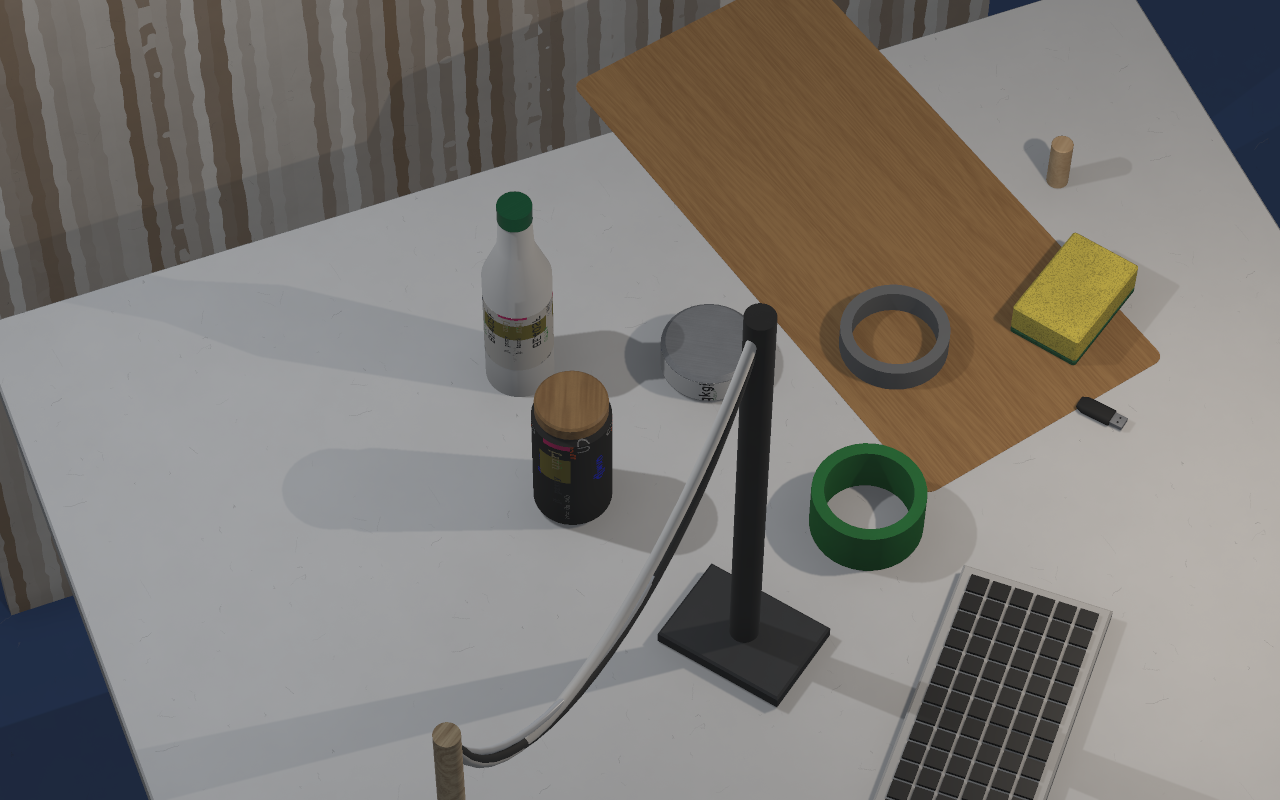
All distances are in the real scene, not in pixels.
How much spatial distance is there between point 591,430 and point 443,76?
72.5cm

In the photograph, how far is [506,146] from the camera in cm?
383.2

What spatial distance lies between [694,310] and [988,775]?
50.9cm

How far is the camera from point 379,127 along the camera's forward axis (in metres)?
3.730

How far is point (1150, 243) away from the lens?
3371mm

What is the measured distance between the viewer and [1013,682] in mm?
3088

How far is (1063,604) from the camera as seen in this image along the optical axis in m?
3.132

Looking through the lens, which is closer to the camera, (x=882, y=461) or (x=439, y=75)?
(x=882, y=461)

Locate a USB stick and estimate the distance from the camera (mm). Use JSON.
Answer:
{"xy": [1101, 412], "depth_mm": 3253}

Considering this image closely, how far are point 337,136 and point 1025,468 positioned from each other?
85.6 cm

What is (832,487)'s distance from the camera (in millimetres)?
3199

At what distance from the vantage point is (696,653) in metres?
3.106

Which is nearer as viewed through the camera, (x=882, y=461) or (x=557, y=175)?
(x=882, y=461)

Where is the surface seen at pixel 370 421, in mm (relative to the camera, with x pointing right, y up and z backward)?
(-233, -19, -3255)

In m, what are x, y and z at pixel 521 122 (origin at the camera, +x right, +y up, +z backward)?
(-0.120, 0.280, -3.811)

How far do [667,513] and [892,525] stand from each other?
0.648 feet

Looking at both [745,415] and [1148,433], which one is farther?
[1148,433]

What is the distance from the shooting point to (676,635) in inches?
122.63

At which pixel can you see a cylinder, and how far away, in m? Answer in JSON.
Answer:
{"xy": [1059, 162], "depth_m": 3.375}
